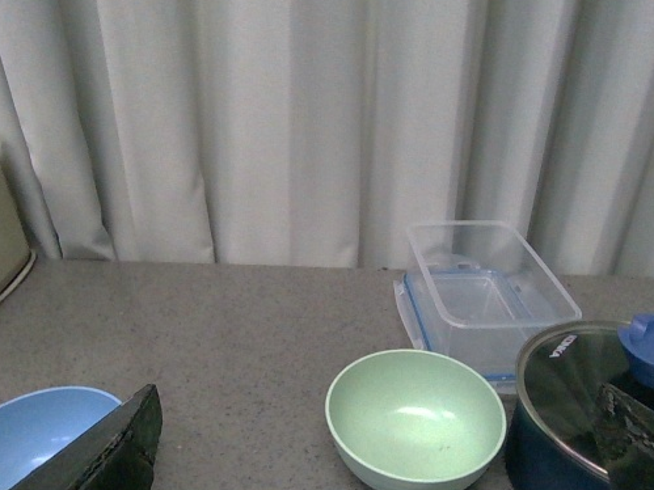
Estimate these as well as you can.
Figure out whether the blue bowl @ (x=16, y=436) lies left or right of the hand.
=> left
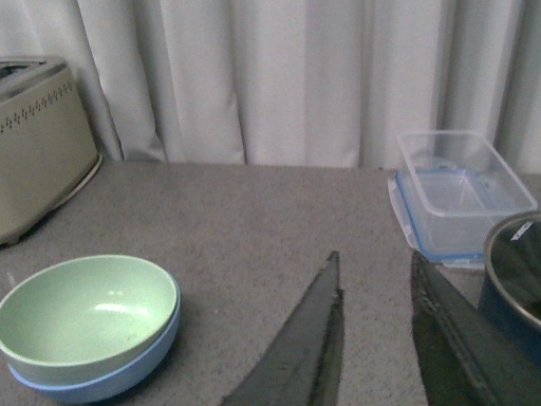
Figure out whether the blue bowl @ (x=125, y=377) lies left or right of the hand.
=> left
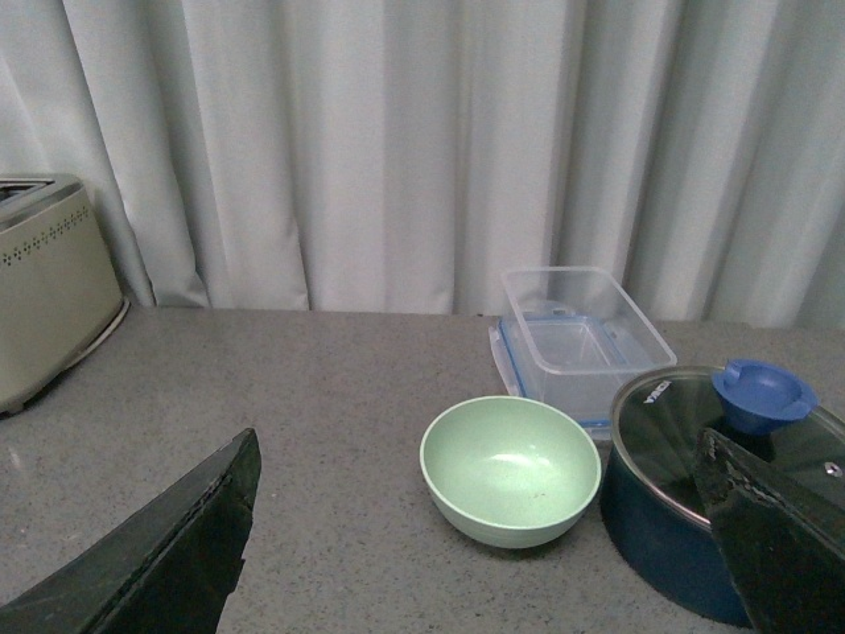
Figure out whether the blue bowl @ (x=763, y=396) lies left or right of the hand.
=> right
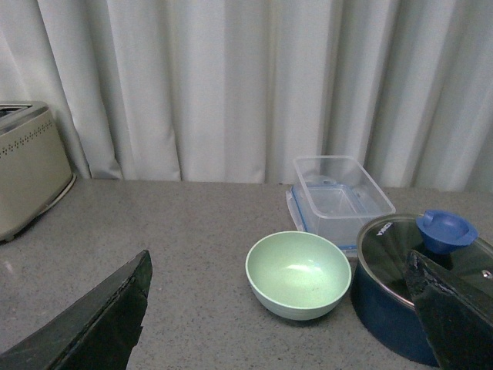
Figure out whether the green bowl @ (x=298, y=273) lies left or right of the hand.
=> right
